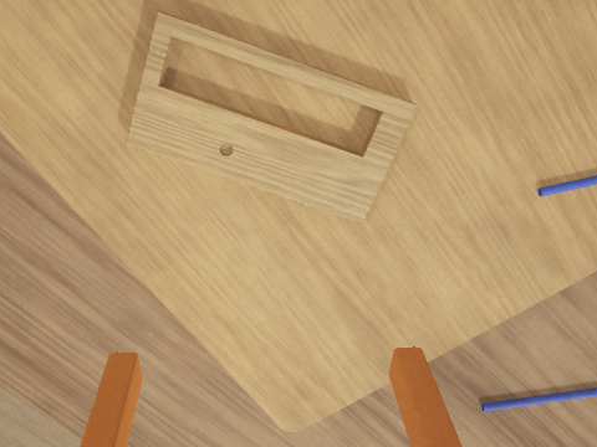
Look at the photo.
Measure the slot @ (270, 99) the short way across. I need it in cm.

2.8 centimeters

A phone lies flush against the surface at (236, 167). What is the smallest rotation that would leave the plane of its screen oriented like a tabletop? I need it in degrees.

0 deg

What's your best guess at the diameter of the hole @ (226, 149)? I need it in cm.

0.8 centimeters

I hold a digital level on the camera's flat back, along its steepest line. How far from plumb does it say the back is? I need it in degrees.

68 deg

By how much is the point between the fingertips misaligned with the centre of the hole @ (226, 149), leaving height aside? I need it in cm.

3.0 centimeters

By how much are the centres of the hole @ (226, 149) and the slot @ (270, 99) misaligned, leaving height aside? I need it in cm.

3.9 centimeters

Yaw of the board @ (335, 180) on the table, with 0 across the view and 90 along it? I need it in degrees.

21 deg

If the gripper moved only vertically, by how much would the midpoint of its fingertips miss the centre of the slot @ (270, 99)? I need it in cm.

4.2 centimeters

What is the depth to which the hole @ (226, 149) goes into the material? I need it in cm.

0.4 centimeters

